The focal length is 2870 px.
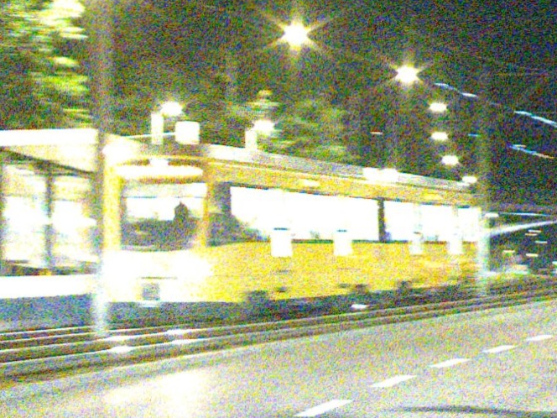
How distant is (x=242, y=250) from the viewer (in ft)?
196

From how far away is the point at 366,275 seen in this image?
71647 millimetres

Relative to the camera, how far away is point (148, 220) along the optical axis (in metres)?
60.1

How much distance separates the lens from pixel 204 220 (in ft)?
198

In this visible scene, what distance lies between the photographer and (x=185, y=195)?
6026 cm

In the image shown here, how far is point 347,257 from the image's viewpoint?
6910 centimetres

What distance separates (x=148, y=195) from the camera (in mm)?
60305
